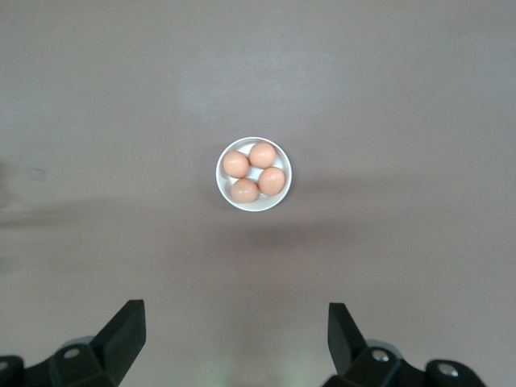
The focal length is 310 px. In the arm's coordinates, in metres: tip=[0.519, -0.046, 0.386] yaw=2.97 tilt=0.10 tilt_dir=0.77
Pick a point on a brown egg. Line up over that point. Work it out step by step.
Brown egg: at (271, 181)
Where the gripper would land: (263, 190)
Offset right in the image ≈ 0.013 m
Offset up in the image ≈ 0.015 m
Image right, in the arm's axes = (cos(yaw), sin(yaw)) = (cos(2.97), sin(2.97)) = (-0.985, 0.171)
Image up, in the arm's axes = (-sin(yaw), cos(yaw)) = (-0.171, -0.985)
Move = offset right × image right + offset up × image up = 0.013 × (-0.985, 0.171) + 0.015 × (-0.171, -0.985) = (-0.015, -0.013) m
Goal = tip + move = (0.519, -0.046) + (-0.015, -0.013) = (0.504, -0.059) m
Distance to move = √((-0.015)² + (-0.013)²) = 0.01985 m
Lined up already (within 0.02 m)? 0.01985 < 0.02, so yes
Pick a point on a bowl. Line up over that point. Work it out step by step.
Bowl: at (264, 201)
Where the gripper would land: (263, 190)
Offset right in the image ≈ 0.000 m
Offset up in the image ≈ -0.020 m
Image right, in the arm's axes = (cos(yaw), sin(yaw)) = (cos(2.97), sin(2.97)) = (-0.985, 0.171)
Image up, in the arm's axes = (-sin(yaw), cos(yaw)) = (-0.171, -0.985)
Move = offset right × image right + offset up × image up = 0.000 × (-0.985, 0.171) + (-0.020) × (-0.171, -0.985) = (0.003, 0.020) m
Goal = tip + move = (0.519, -0.046) + (0.003, 0.020) = (0.522, -0.026) m
Distance to move = √(0.003² + 0.020²) = 0.02022 m
Lined up already (within 0.02 m)? 0.02022 ≥ 0.02, so no
